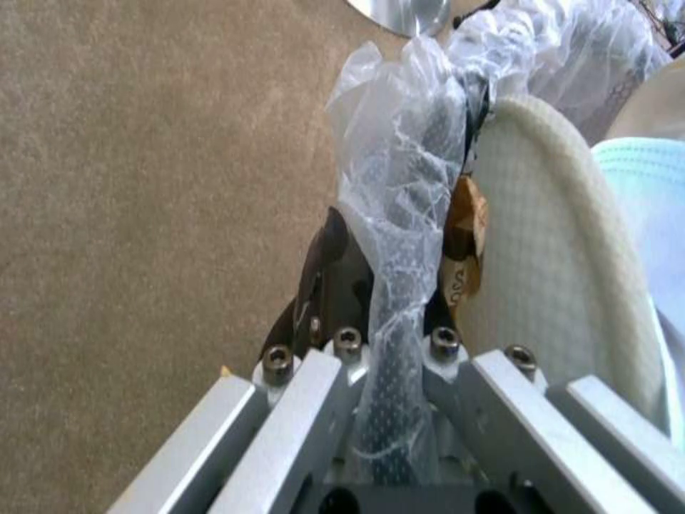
Give the depth of the spot at (80, 91) relative to the camera. [m] -> 0.426
Give the depth of the spot at (469, 91) relative to the camera. [m] -> 0.135
Give the depth of the spot at (64, 53) relative to the camera. [m] -> 0.431
Give the depth of the spot at (163, 371) relative to the camera. [m] -> 0.380
Give the depth of the spot at (303, 380) relative to the camera. [m] -> 0.085
Give the depth of the spot at (464, 113) relative to the camera. [m] -> 0.126
